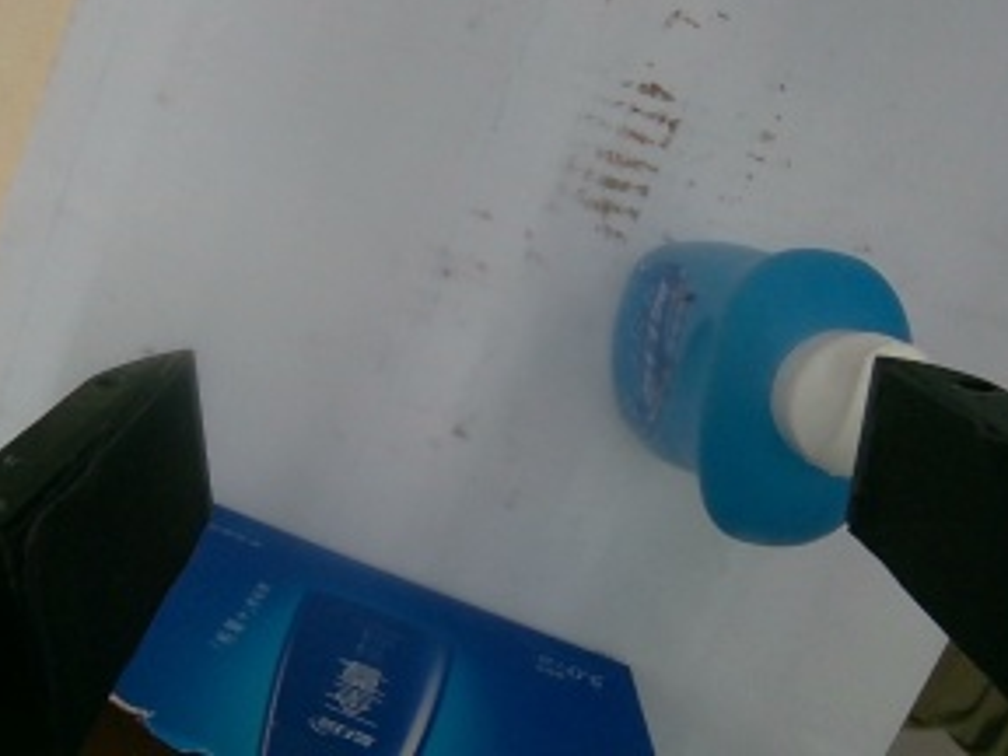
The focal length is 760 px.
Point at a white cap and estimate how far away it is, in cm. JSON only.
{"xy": [831, 400], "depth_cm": 16.4}
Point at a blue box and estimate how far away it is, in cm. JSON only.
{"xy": [386, 659], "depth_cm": 29.5}
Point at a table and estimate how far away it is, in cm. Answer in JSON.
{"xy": [323, 180], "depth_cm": 35.5}
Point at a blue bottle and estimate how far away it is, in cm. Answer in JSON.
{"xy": [733, 379], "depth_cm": 19.3}
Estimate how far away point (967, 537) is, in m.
0.078
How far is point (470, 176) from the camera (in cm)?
35.1
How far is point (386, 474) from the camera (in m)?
0.369
